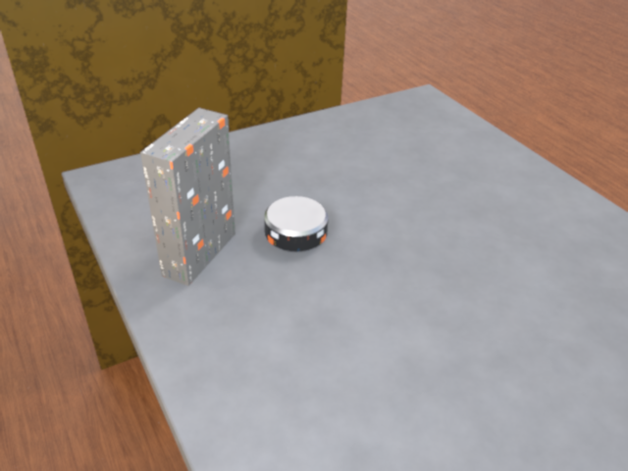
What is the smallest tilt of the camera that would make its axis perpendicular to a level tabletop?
Approx. 51°.
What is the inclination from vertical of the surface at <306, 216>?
Approx. 90°.
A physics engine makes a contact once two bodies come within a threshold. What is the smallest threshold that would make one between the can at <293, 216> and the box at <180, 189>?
Approx. 39mm.
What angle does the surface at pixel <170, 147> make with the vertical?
Approx. 90°.
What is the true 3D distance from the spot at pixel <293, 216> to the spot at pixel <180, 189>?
Approx. 186mm.
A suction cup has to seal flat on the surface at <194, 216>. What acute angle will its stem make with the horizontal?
Approx. 0°.
